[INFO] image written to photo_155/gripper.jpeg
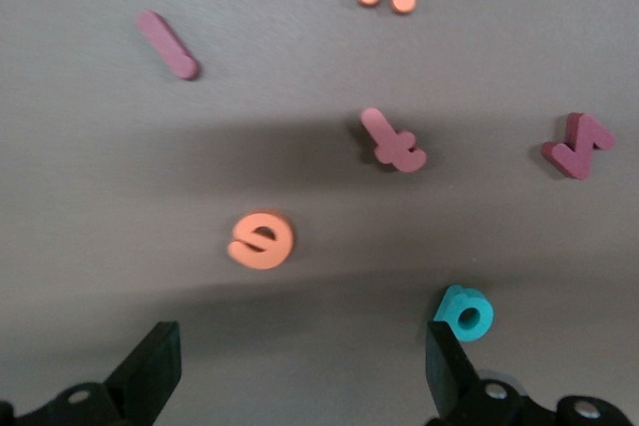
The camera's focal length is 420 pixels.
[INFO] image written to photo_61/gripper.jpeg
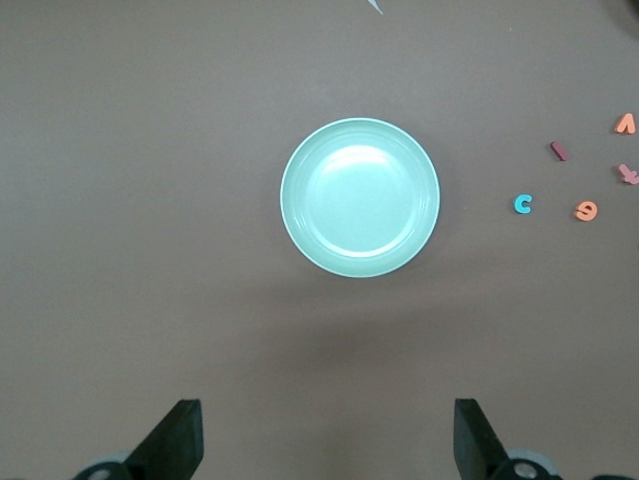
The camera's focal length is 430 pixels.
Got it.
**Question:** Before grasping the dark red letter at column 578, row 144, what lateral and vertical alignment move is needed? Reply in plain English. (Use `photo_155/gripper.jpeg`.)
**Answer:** Roughly 4.6 inches to the right and 2.9 inches up.

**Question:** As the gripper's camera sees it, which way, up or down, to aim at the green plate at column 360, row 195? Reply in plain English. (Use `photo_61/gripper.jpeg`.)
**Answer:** Move the hand up.

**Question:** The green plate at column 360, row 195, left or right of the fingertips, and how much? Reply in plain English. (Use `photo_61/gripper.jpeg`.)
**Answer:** Estimate: 0.6 inches to the right.

